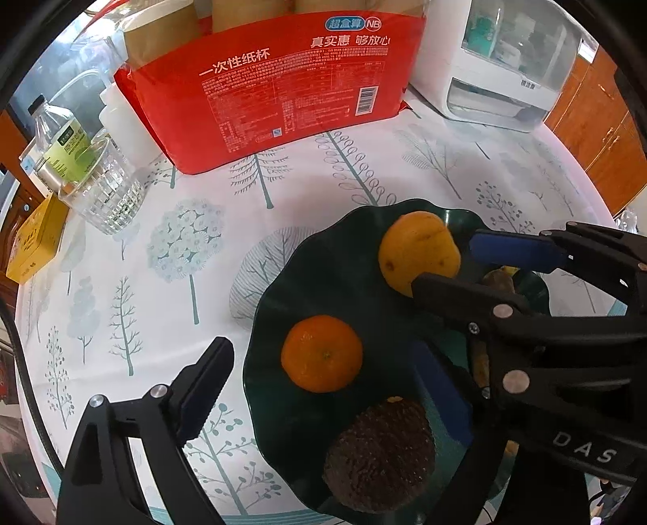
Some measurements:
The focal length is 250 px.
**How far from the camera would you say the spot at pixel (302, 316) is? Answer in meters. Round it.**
0.16 m

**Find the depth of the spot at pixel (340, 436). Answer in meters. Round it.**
0.11 m

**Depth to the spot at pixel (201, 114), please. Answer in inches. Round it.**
6 in

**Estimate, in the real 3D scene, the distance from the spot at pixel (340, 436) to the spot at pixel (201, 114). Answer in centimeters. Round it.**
25 cm

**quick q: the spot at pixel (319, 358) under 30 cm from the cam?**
yes

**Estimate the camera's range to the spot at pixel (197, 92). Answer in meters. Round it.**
0.14 m

